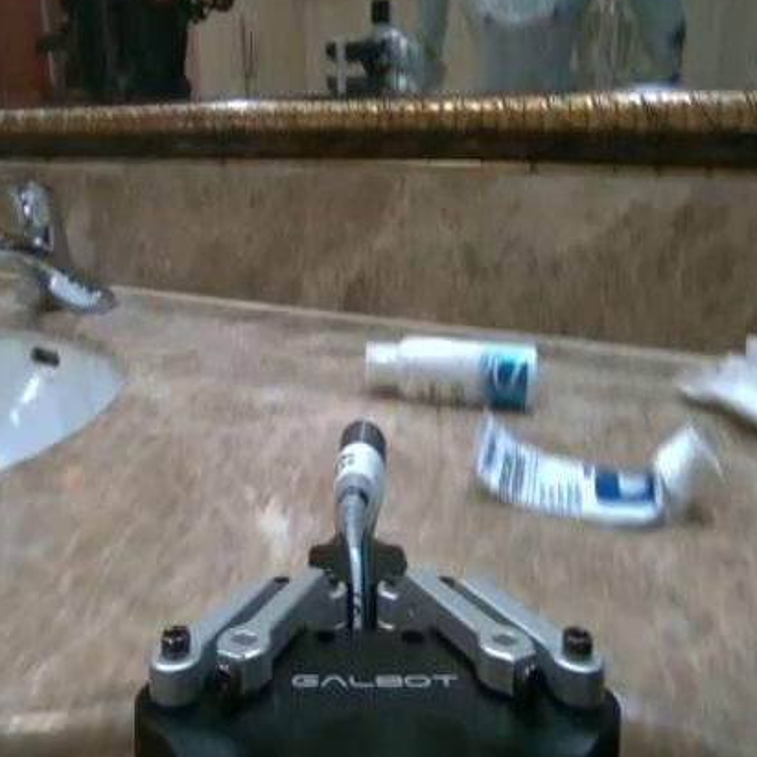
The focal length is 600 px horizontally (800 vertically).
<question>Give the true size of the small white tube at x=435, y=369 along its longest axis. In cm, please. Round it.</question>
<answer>14 cm.</answer>
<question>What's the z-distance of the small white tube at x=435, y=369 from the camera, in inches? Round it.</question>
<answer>19 in.</answer>
